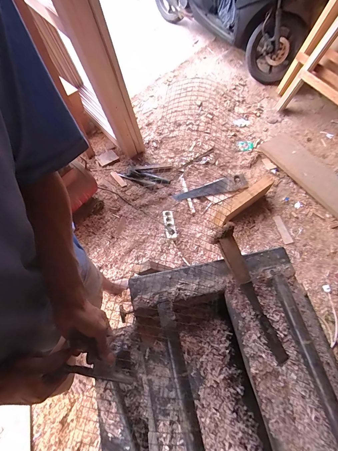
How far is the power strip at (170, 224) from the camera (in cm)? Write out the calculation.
Opposite edges: (166, 210), (172, 239)
Real size ≈ 17.6 cm
Size in the image = √((172 - 166)² + (239 - 210)²) = 30 px
Focal length ≈ 250 px
Depth = focal length × real size / size in the image = 250 × 17.6 / 30 = 146.7 cm
